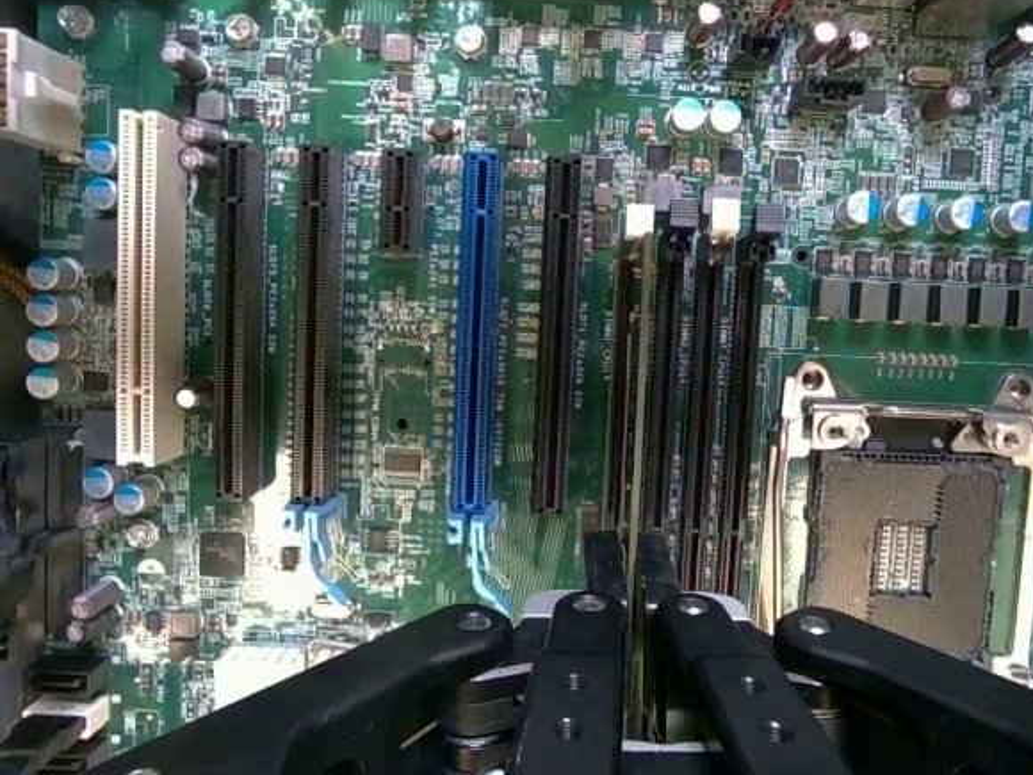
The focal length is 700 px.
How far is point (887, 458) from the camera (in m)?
0.184
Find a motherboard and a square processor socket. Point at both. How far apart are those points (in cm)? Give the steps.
Motherboard: at (465, 284), depth ~ 17.3 cm
Square processor socket: at (903, 524), depth ~ 18.6 cm
Gap in the image plane ~ 13.1 cm
Depth gap = 18.6 - 17.3 = 1.3 cm
Straight-line distance = sqrt(gap in the image plane**2 + depth gap**2) = sqrt(13.1**2 + 1.3**2) = 13.2 cm
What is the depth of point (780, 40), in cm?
16.1
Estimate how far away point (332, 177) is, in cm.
17.1
